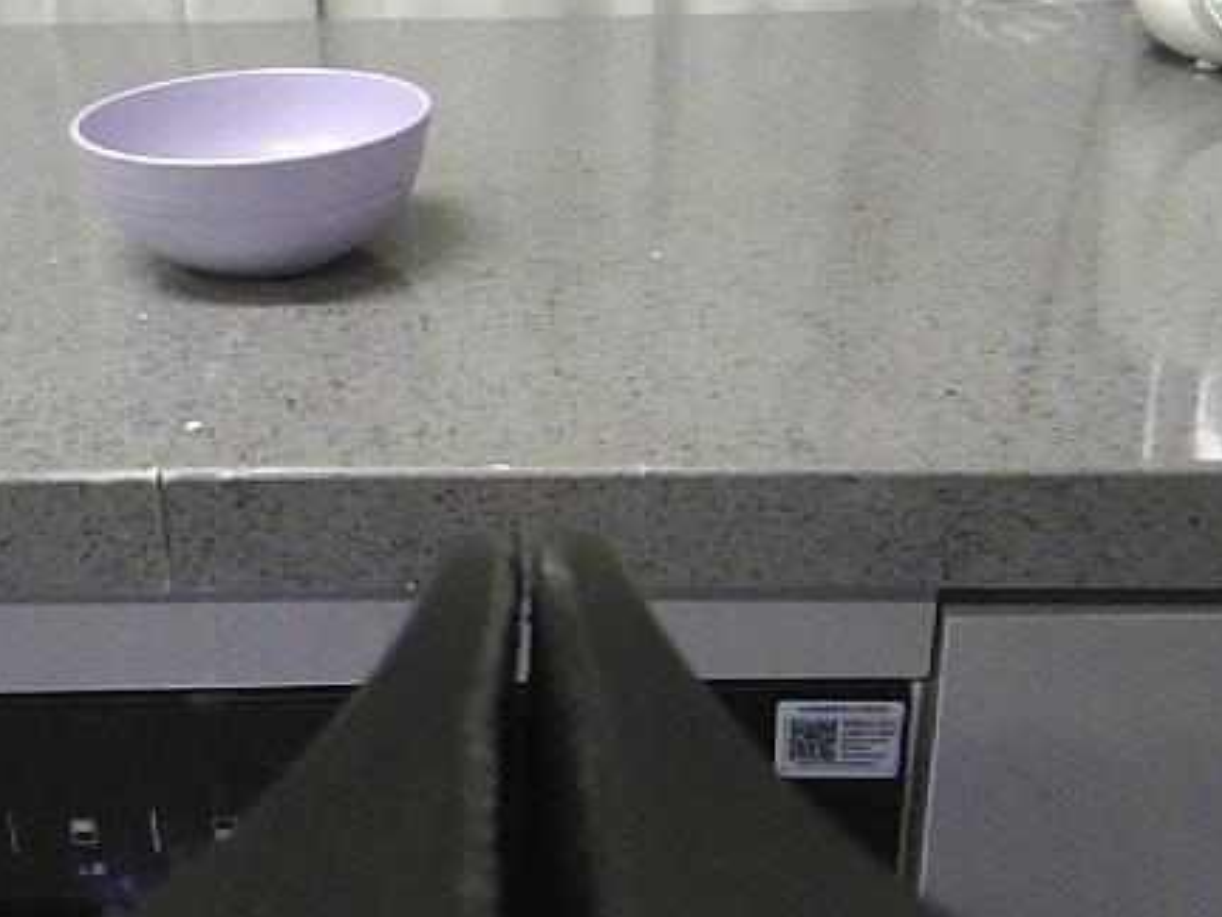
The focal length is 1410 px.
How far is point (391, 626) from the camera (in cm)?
43.0
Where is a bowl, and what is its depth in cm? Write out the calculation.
Location: (264, 174)
Opposite edges: (91, 172), (414, 172)
Span in pixels = 414 - 91 = 323 px
Physical span: about 11.3 cm
Distance from the camera = focal length * physical span / span in pixels = 1410 * 11.3 / 323 = 49.3 cm
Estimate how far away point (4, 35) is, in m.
0.963
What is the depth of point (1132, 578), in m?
0.400
